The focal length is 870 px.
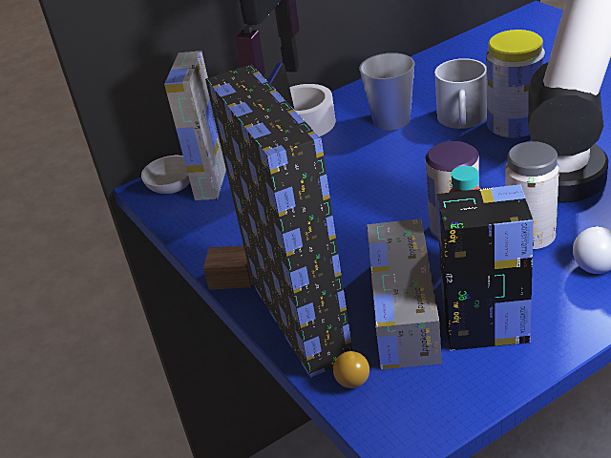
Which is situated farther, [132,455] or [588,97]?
[132,455]

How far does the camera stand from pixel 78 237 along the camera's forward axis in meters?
2.578

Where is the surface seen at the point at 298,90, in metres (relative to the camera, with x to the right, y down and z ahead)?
(-0.012, -0.230, 1.445)

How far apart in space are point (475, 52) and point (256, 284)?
2.290ft

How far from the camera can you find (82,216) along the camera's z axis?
2.663 meters

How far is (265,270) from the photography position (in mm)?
1015

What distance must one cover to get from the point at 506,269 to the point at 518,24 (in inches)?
33.05

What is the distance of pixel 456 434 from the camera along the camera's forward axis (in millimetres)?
902

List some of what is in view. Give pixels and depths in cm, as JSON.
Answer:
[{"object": "bowl", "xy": [166, 175], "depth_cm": 136.4}, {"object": "ball", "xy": [351, 369], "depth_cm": 94.6}, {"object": "jar", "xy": [511, 80], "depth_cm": 125.8}]

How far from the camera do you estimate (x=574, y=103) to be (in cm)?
109.6

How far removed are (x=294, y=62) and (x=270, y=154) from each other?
47.0cm

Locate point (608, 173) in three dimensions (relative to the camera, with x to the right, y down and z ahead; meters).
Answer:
(0.423, -0.078, 1.221)

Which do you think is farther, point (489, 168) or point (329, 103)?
point (329, 103)

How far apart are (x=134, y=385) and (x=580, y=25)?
4.583ft

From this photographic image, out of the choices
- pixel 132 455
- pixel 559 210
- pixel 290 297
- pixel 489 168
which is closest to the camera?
pixel 290 297

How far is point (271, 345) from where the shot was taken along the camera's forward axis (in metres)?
1.041

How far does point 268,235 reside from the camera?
93.0cm

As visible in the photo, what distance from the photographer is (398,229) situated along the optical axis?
3.525ft
